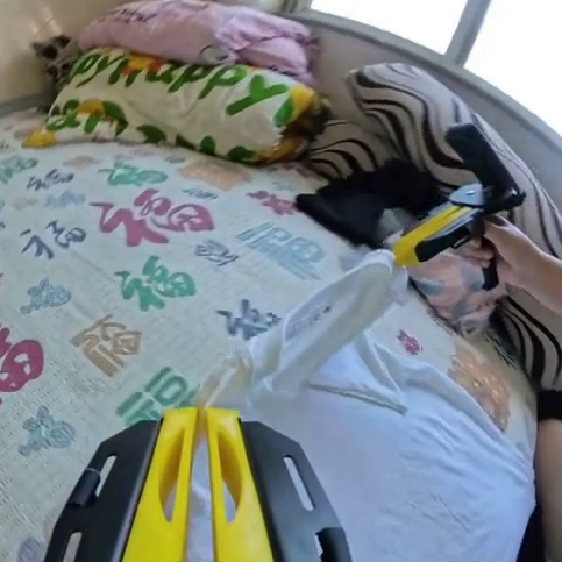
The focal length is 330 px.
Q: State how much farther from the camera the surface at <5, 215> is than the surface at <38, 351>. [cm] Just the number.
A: 17.7
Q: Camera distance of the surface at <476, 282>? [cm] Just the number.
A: 62.0
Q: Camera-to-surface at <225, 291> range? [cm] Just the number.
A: 43.6
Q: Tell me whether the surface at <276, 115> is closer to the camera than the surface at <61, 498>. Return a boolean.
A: false
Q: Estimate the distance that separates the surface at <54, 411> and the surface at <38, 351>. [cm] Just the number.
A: 8.0
